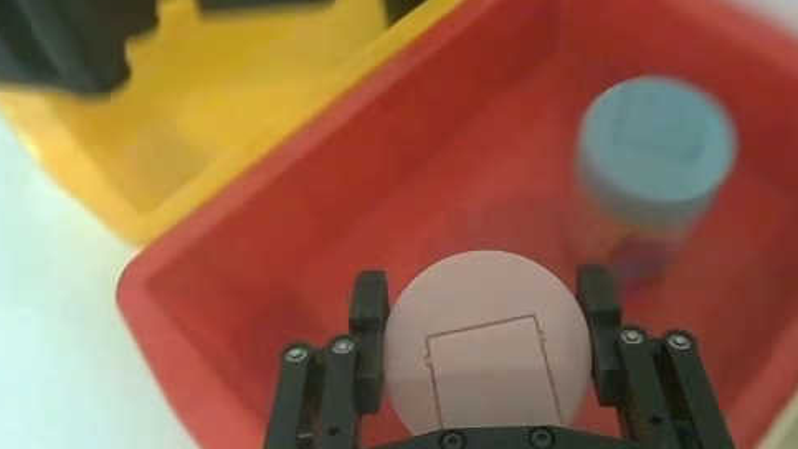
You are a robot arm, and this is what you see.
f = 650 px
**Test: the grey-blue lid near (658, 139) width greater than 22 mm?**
yes

